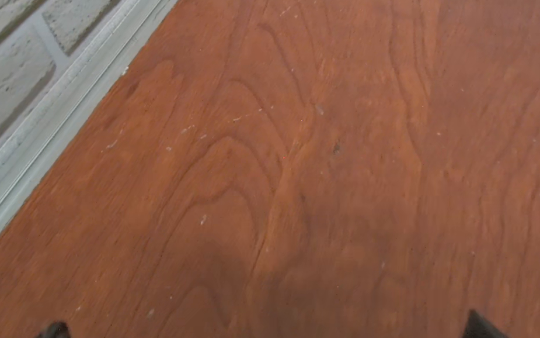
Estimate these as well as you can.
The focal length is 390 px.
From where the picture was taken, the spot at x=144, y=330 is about seventeen centimetres away.
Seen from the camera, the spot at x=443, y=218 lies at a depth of nineteen centimetres.
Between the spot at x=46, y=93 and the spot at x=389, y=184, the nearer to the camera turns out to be the spot at x=389, y=184.
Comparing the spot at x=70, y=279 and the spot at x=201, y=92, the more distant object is the spot at x=201, y=92.
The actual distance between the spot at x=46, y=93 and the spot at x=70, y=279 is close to seventeen centimetres.
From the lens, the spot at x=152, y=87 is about twenty-four centimetres away.
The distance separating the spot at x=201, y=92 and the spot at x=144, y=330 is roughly twelve centimetres.
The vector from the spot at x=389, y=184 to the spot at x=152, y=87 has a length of fifteen centimetres.
